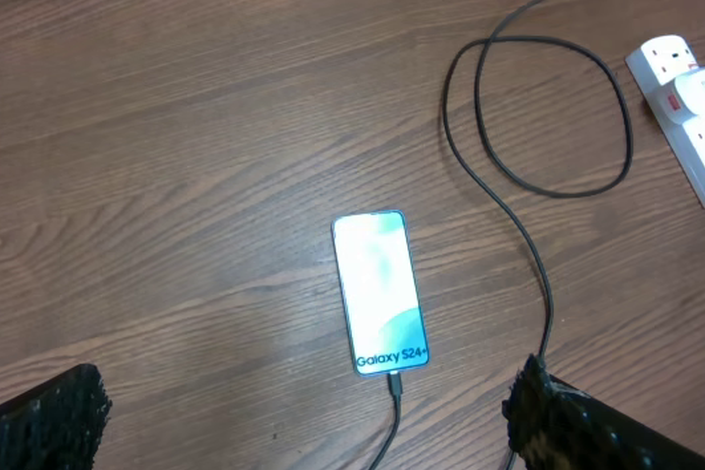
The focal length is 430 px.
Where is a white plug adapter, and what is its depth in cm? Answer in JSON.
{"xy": [688, 97], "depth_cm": 45.5}
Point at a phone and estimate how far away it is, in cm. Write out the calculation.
Pixel: (387, 331)
Edges: (367, 214), (393, 371)
Span in the image = √((393 − 367)² + (371 − 214)²) = 159 px
Real span ≈ 15.8 cm
Distance = focal length × real span / span in the image = 430 × 15.8 / 159 = 42.7 cm
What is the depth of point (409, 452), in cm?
41.6
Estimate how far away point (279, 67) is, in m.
0.48
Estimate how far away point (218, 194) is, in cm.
44.6
